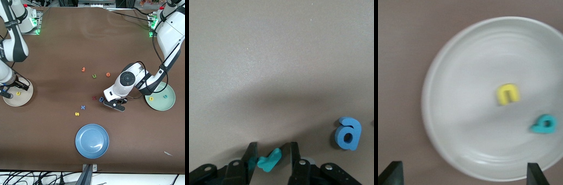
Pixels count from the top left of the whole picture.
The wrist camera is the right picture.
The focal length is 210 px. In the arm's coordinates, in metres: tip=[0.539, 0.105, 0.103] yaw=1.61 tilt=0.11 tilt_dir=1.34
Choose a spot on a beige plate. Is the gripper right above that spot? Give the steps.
Beige plate: pixel (463, 139)
Where the gripper would land: (462, 126)
Error right in the picture ≈ 0.000 m
Error up in the picture ≈ -0.016 m
Picture right, in the arm's axes = (cos(yaw), sin(yaw)) = (cos(1.61), sin(1.61)) = (-0.039, 0.999)
Picture up, in the arm's axes = (-sin(yaw), cos(yaw)) = (-0.999, -0.039)
Move = error right × picture right + error up × picture up = 0.000 × (-0.039, 0.999) + (-0.016) × (-0.999, -0.039) = (0.016, 0.001) m
Goal = tip + move = (0.539, 0.105) + (0.016, 0.001) = (0.555, 0.106) m
Length of the move = √(0.016² + 0.001²) = 0.016 m
Lined up (within 0.02 m)? 0.016 < 0.02, so yes
